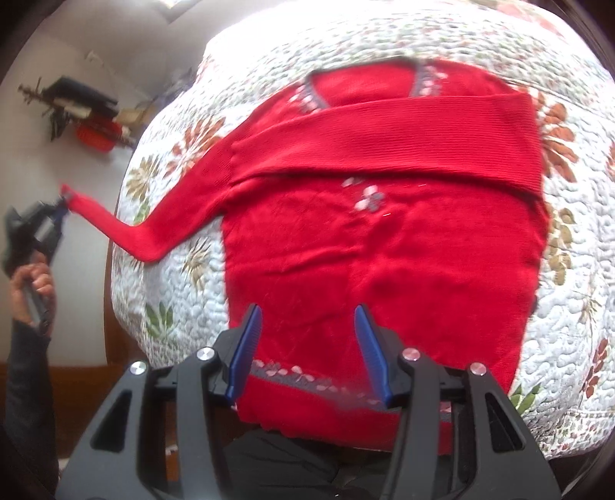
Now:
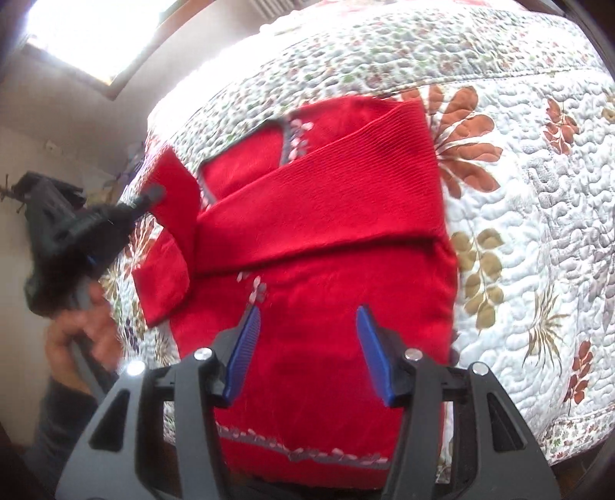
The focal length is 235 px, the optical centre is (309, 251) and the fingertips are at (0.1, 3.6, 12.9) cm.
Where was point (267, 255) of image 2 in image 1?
[393, 166]
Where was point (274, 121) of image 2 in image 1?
[408, 59]
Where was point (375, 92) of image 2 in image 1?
[498, 75]
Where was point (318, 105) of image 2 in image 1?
[453, 63]
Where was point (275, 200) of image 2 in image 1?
[405, 122]
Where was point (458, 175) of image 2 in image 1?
[551, 162]
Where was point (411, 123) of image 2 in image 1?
[527, 108]
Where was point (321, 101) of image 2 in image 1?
[455, 62]
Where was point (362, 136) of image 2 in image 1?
[489, 101]
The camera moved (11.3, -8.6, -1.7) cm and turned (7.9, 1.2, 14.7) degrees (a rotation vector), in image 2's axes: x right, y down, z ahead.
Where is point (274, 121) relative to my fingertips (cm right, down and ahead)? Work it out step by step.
In image 1: (408, 59)
Lens distortion: too large to triangulate
Depth ≈ 27.9 cm
Right of the camera ≈ -4.7 cm
Down from the camera ≈ -17.5 cm
Offset = (right, down, depth) − fingertips = (-4.7, -17.5, 27.9) − (0.1, 3.6, 12.9) = (-4.8, -21.1, 15.0) cm
Between the fingers? no
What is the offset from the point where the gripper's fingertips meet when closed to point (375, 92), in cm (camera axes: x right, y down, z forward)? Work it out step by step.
In image 1: (498, 75)
Lens distortion: too large to triangulate
Depth ≈ 23.1 cm
Right of the camera ≈ 8.2 cm
Down from the camera ≈ -19.5 cm
Offset = (right, down, depth) − fingertips = (8.2, -19.5, 23.1) − (0.1, 3.6, 12.9) = (8.1, -23.1, 10.2) cm
Between the fingers? no
